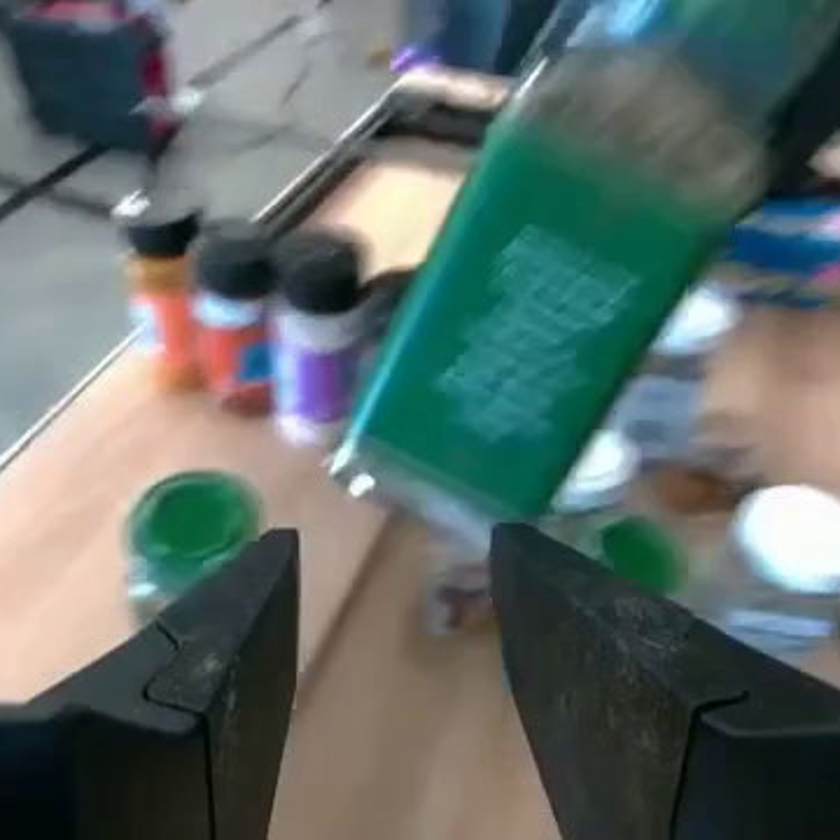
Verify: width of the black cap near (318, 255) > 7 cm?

No

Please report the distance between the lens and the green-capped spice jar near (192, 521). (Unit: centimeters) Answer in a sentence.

Measured from the camera, the green-capped spice jar near (192, 521) is 24.7 cm away.

